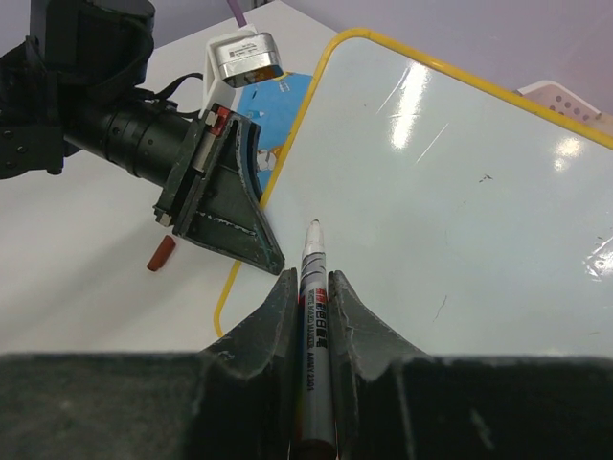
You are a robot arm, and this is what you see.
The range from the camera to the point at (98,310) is 414 millimeters.
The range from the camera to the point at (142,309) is 416 millimeters.
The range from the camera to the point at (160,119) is 304 millimeters.
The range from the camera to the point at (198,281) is 438 millimeters.
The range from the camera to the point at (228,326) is 368 millimeters.
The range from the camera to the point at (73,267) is 442 millimeters.
